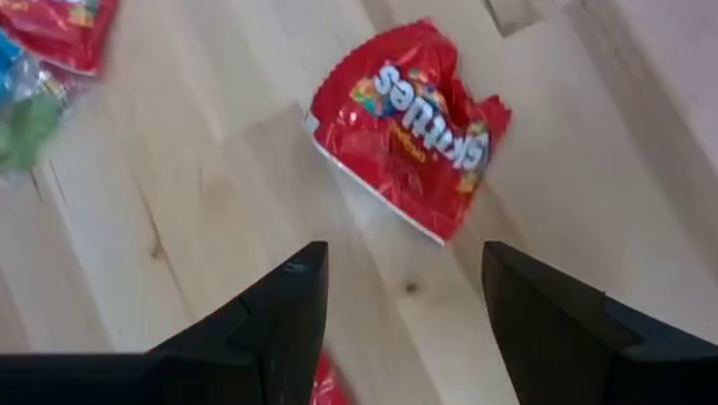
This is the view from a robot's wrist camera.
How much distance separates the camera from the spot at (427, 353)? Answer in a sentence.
Measured from the camera, the spot at (427, 353) is 18.1 centimeters away.

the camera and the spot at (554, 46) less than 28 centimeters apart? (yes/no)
Yes.

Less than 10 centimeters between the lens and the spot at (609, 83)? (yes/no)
No.

